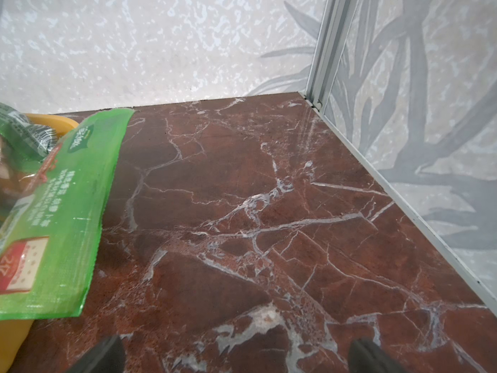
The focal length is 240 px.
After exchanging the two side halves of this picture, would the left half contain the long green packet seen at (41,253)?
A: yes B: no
B
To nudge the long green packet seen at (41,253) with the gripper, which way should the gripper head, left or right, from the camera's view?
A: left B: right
A
